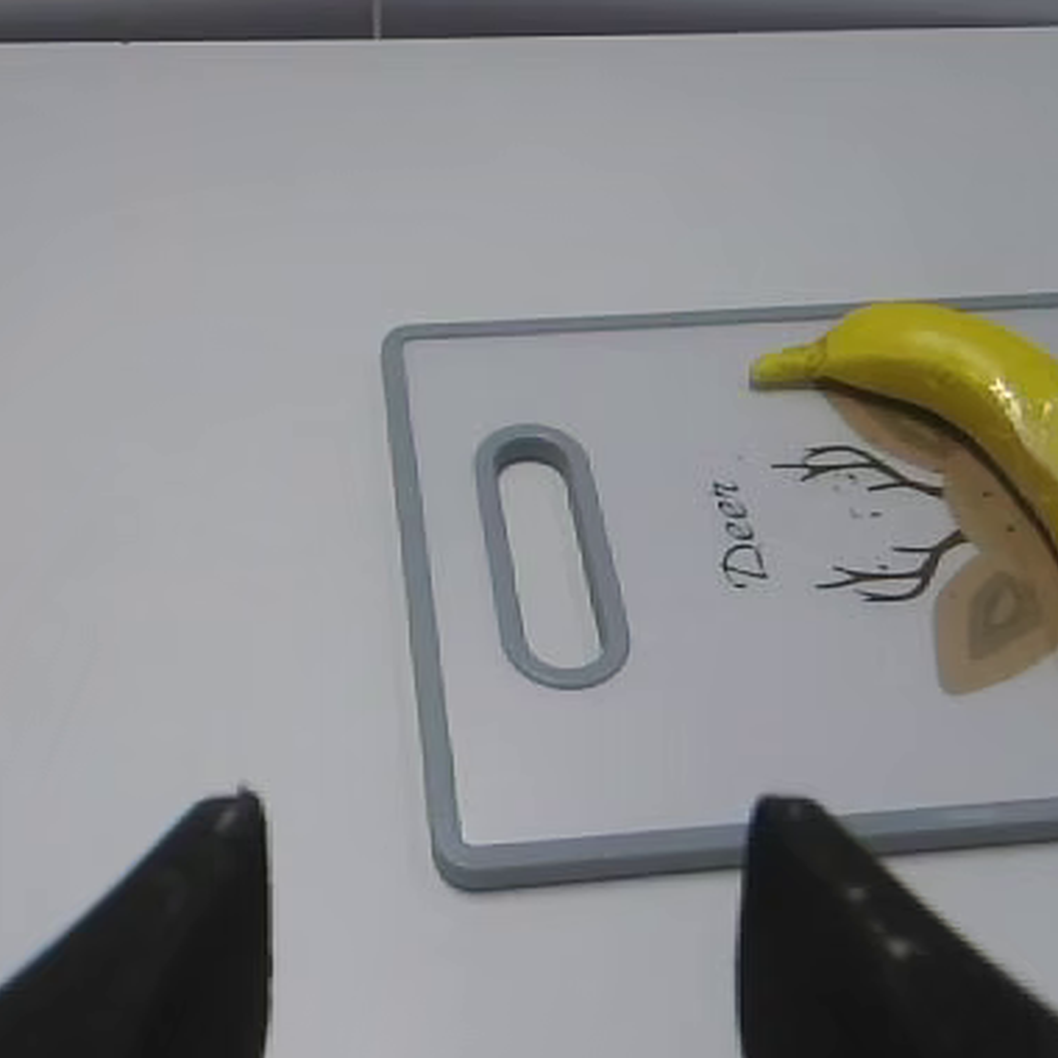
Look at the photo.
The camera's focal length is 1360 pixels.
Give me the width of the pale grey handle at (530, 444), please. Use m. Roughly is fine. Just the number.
0.04
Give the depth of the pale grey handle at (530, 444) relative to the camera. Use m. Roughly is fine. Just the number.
0.48
